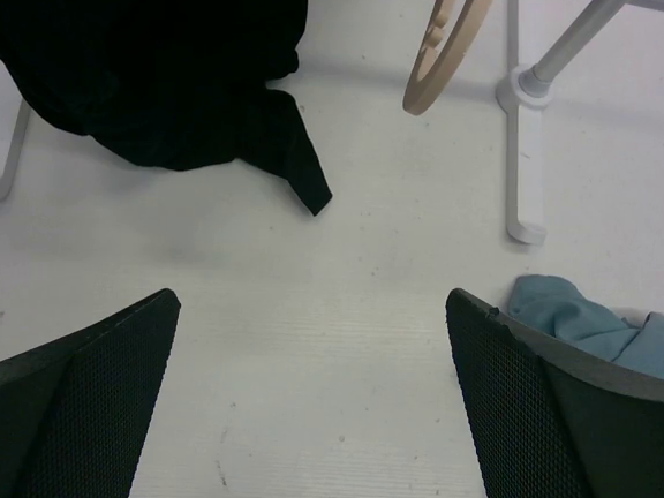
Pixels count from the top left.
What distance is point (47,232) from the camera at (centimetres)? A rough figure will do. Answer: 37cm.
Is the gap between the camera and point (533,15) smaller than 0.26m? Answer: No.
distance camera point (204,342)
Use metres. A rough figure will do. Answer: 0.37m.
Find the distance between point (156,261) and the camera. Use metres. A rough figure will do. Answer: 0.38m.
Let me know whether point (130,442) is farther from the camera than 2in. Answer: Yes.
